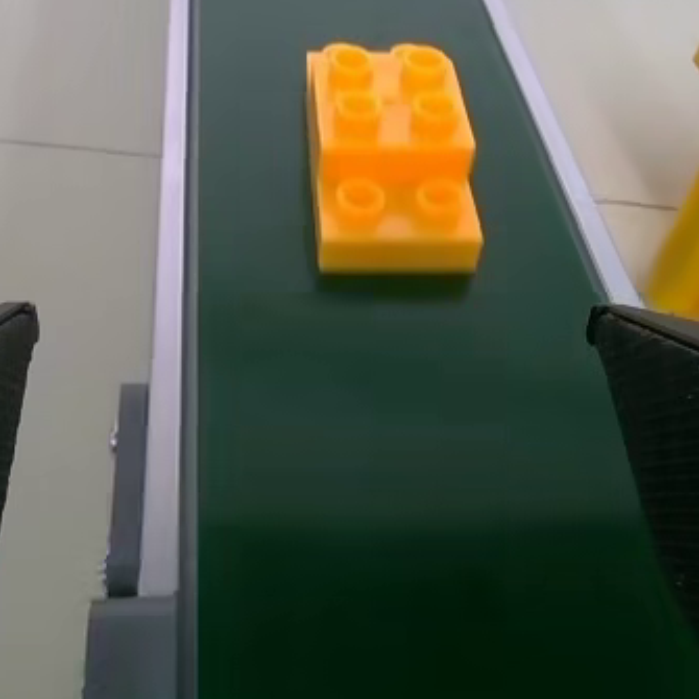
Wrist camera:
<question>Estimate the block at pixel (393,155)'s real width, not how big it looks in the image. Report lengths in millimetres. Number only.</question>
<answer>30</answer>
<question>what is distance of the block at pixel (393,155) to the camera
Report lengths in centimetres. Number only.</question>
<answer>15.7</answer>
